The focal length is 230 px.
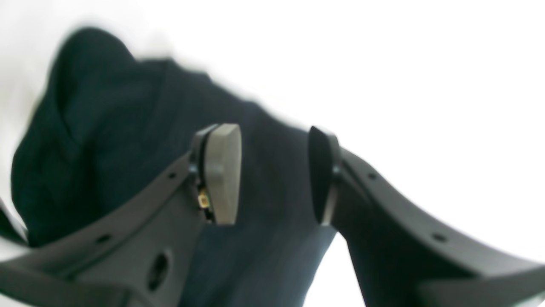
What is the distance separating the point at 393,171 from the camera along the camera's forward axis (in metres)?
0.214

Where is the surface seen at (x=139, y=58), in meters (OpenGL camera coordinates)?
(-0.140, 0.099, -0.242)

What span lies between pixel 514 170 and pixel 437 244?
0.790 ft

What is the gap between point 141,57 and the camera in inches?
9.72

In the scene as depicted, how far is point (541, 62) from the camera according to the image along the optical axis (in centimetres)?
22.5

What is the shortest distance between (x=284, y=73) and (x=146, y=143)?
0.143 m

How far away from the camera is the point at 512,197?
0.671 ft

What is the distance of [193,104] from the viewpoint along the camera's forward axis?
0.668 feet

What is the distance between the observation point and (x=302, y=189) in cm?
19.1

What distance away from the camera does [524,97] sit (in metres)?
0.220

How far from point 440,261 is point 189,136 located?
189 millimetres

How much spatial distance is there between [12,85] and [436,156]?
444mm

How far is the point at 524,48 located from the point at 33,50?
20.50 inches

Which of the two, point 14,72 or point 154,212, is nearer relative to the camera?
point 154,212

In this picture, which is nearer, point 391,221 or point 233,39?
point 391,221

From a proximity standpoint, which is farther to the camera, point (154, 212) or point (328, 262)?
point (328, 262)

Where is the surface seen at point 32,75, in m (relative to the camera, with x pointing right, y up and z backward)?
(-0.264, 0.086, -0.250)

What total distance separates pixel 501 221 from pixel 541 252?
1.64 inches

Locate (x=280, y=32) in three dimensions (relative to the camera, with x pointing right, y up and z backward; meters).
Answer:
(0.007, 0.127, -0.245)

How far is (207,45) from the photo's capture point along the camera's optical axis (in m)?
0.246

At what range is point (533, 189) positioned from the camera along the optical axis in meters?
0.205
